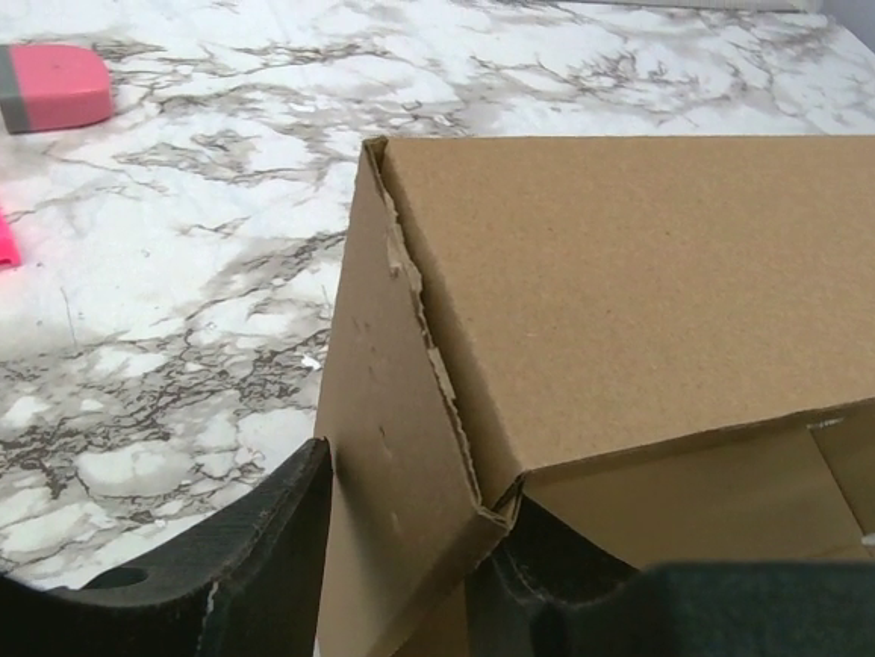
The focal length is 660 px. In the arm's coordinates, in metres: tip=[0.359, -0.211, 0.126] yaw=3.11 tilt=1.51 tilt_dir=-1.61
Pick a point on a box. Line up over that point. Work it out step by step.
Box: pixel (665, 326)
Going straight down, the gripper lands at: (392, 453)
Offset right in the picture ~ 0.024 m
Offset up in the picture ~ -0.016 m (measured in the arm's xy plane; from this camera angle, the point appears above the landing spot)
Picture right, in the arm's axes = (cos(yaw), sin(yaw)) = (cos(3.11), sin(3.11)) = (-1.000, 0.032)
Picture up, in the arm's axes = (-sin(yaw), cos(yaw)) = (-0.032, -1.000)
Move = offset right * picture right + offset up * picture up = 0.024 * (-1.000, 0.032) + (-0.016) * (-0.032, -1.000) = (-0.023, 0.017) m
Target = tip + move = (0.359, -0.211) + (-0.023, 0.017) = (0.336, -0.194) m
Length of the move = sqrt((-0.023)**2 + 0.017**2) = 0.029 m
Lined up to begin with (within 0.02 m)? 0.029 >= 0.02, so no
